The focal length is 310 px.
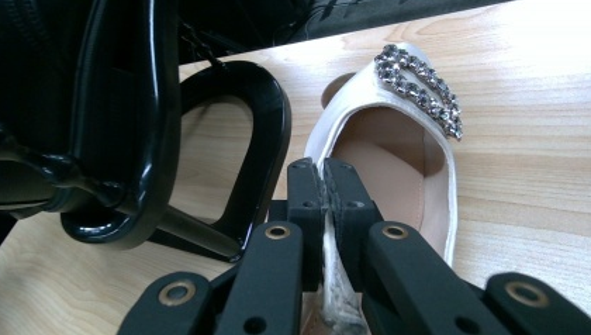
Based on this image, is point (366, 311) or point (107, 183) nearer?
point (366, 311)

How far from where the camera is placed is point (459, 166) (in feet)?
0.67

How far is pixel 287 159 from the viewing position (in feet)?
0.93

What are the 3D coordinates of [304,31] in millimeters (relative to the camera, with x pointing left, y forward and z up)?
(-47, 1565, 696)

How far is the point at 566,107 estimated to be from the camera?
190 millimetres

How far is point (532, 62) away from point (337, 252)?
0.23 meters

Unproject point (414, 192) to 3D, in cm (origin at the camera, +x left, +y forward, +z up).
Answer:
(-6.7, 17.3, -1.4)

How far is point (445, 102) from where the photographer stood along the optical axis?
15.9 centimetres

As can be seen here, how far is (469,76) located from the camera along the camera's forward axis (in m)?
0.23

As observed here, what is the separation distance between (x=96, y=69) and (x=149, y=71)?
0.03m

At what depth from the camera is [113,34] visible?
6.95 inches

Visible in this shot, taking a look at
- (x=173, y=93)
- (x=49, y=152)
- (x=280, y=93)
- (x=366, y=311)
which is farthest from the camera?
(x=280, y=93)

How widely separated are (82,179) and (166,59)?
0.08 metres

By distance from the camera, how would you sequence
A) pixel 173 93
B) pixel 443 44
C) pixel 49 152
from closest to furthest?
pixel 49 152 < pixel 173 93 < pixel 443 44

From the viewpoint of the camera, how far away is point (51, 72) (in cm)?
15.6

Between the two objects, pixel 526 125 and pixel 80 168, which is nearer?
pixel 80 168

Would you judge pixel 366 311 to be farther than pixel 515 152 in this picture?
No

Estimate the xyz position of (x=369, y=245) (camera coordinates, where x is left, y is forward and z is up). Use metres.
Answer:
(-0.018, 0.074, -0.019)

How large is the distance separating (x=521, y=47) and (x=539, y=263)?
159 millimetres

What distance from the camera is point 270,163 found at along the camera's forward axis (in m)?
0.28

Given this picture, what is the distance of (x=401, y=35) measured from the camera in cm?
28.9

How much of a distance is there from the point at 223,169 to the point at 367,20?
1.29m

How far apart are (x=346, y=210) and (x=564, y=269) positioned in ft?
0.49
